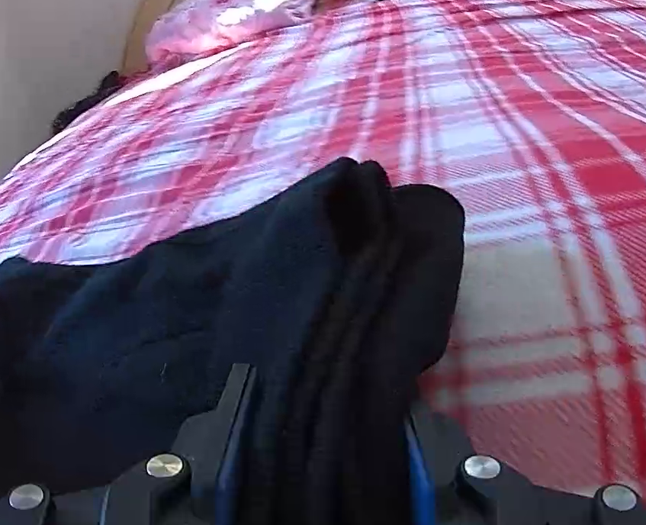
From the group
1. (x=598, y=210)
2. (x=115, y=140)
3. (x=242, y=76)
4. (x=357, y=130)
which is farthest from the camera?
(x=242, y=76)

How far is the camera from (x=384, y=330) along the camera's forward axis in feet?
0.38

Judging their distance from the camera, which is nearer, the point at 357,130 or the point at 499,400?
the point at 499,400

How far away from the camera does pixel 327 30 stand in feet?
3.27

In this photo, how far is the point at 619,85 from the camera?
13.95 inches

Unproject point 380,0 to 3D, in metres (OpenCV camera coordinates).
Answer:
(0.179, -0.798, 1.262)

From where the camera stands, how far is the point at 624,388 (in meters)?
0.12

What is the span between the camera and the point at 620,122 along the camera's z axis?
10.08 inches

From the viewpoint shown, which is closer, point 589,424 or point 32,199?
point 589,424

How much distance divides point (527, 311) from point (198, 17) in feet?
4.74

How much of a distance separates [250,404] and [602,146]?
237 mm

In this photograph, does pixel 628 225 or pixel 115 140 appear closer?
pixel 628 225

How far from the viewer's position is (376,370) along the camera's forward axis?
10.7cm

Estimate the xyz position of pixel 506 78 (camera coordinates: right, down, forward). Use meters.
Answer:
(0.190, -0.189, 0.431)

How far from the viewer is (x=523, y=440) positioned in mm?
127

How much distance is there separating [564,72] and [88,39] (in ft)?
6.84

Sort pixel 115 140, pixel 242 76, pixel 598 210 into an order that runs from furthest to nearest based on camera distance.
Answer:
pixel 242 76 > pixel 115 140 > pixel 598 210

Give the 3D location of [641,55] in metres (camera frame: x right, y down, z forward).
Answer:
(0.372, -0.238, 0.411)

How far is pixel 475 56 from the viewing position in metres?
0.54

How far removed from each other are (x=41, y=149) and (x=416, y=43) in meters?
0.92

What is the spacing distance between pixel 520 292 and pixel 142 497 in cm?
14.7

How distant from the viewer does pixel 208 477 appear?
2.89 inches

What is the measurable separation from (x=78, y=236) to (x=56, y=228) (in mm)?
69
